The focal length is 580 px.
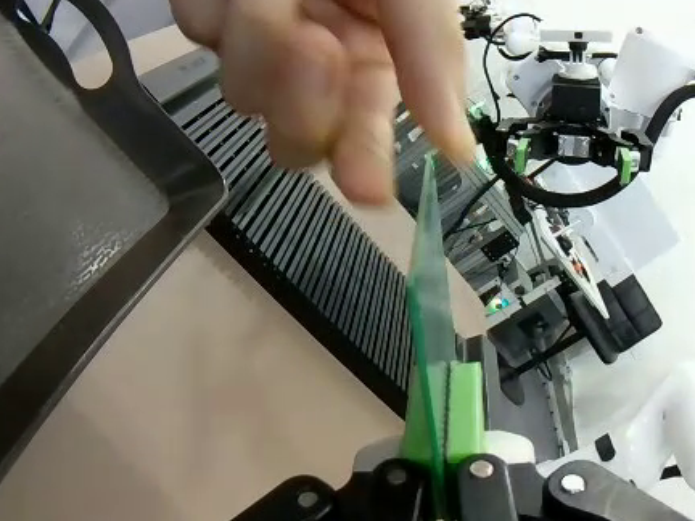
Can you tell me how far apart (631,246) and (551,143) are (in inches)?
75.42

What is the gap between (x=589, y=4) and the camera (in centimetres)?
316.1

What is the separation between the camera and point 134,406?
316mm

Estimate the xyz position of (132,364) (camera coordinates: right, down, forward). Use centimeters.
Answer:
(-13.0, 6.3, 33.3)

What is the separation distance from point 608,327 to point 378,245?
232.5 cm

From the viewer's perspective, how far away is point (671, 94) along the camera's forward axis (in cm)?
57.8

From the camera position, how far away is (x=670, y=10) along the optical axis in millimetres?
3086

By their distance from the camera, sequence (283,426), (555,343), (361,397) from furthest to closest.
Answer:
(555,343) > (361,397) > (283,426)

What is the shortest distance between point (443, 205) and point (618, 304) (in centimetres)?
145.1

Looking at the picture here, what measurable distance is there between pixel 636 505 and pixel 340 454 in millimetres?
367

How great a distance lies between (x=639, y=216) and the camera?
2.14 metres

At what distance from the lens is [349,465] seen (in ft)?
1.43

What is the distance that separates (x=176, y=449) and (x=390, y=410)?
0.825 ft

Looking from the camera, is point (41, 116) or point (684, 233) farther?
point (684, 233)

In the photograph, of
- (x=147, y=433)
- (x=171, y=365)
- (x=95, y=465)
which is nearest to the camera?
(x=95, y=465)

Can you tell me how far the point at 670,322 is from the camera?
3.38 meters

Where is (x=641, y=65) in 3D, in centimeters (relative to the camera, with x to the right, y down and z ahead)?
(33.5, -22.4, 58.4)

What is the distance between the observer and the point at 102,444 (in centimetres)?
28.4

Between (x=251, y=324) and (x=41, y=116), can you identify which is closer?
(x=41, y=116)

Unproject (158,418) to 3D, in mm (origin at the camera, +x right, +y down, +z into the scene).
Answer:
(-112, 93, 324)

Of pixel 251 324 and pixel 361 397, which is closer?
pixel 251 324

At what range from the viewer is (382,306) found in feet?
1.91

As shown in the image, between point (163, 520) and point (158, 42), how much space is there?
1.439ft
